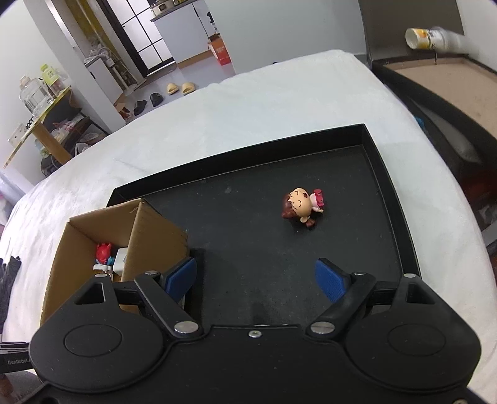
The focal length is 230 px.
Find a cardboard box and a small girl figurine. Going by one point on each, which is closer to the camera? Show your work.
Cardboard box: at (216, 45), depth ≈ 153.2 cm
Small girl figurine: at (299, 204), depth ≈ 20.3 cm
Comparison: 20.3 < 153.2
Answer: small girl figurine
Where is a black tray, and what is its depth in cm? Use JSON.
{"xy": [256, 257], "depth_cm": 21.7}
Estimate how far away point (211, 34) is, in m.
1.780
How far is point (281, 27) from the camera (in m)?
0.998
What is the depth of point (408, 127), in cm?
24.1
